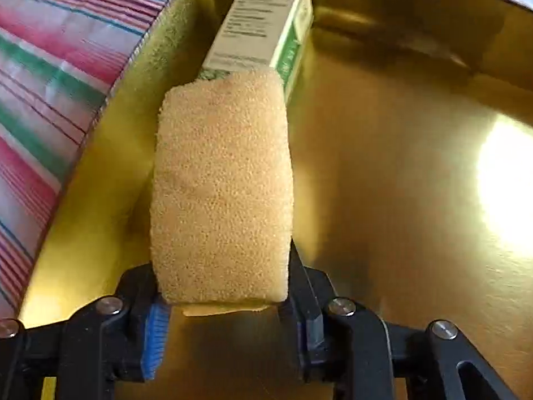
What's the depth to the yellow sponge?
90 millimeters.

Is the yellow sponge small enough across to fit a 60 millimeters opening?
Yep.

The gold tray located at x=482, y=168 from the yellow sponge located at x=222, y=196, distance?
135 millimeters.

